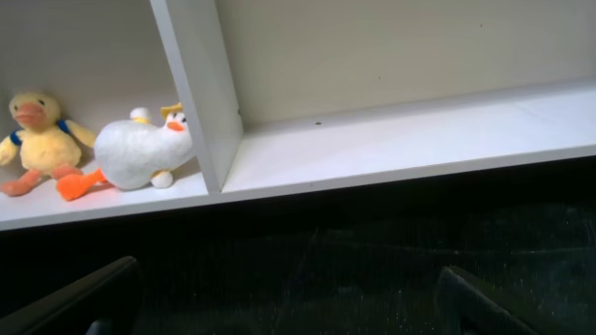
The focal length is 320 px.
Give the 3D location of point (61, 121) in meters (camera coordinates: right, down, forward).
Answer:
(-0.319, -0.063, 0.418)

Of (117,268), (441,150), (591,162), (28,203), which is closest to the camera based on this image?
(117,268)

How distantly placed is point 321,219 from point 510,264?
0.204 metres

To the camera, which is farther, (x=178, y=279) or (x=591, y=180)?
(x=591, y=180)

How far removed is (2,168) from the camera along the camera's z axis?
0.398 metres

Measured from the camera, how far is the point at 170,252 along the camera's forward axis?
392 mm

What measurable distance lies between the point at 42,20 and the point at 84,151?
0.550 ft

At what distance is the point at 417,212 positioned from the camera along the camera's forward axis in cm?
39.2

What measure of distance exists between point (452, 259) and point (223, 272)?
0.245 m

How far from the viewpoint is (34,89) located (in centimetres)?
41.5

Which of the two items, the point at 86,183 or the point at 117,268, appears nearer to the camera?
the point at 117,268

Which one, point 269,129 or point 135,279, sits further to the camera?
point 269,129

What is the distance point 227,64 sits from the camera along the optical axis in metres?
0.425

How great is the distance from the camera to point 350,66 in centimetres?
45.9

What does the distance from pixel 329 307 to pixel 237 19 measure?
0.368 metres

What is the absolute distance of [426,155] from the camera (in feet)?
1.082

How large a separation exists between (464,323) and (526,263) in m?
0.287

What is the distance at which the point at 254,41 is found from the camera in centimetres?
43.3

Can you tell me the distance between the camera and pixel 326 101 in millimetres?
483

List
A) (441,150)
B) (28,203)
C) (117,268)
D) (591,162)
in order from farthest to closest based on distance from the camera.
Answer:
1. (591,162)
2. (28,203)
3. (441,150)
4. (117,268)

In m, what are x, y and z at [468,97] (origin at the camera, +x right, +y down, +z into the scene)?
(0.256, -0.106, 0.475)

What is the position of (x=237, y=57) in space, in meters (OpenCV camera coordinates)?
(-0.085, -0.154, 0.440)
